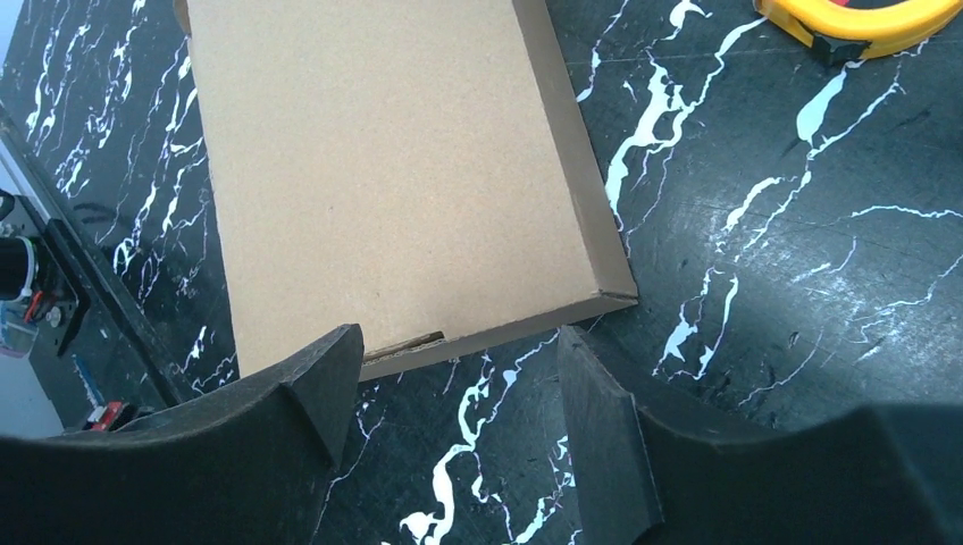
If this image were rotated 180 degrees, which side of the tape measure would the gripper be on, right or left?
right
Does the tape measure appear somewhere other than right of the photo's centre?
no
